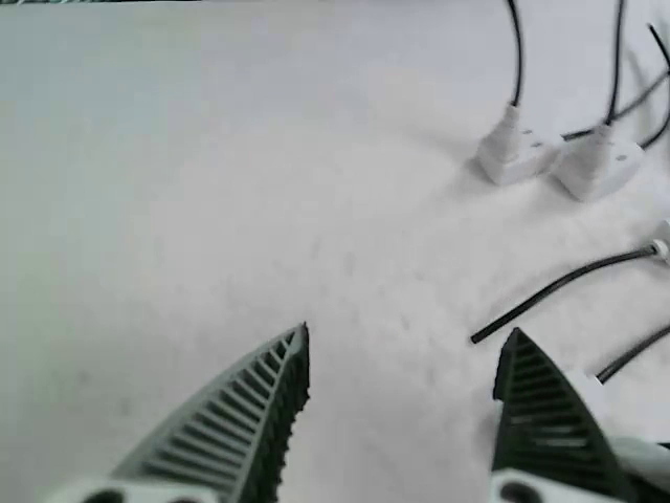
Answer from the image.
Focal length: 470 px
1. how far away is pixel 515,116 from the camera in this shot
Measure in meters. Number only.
0.255
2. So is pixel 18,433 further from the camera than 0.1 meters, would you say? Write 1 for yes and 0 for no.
1
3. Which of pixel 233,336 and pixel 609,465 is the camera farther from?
pixel 233,336
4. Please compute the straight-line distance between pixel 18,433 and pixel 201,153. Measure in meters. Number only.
0.177
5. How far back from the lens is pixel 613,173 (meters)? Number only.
0.269
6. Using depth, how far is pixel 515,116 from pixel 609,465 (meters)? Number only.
0.211
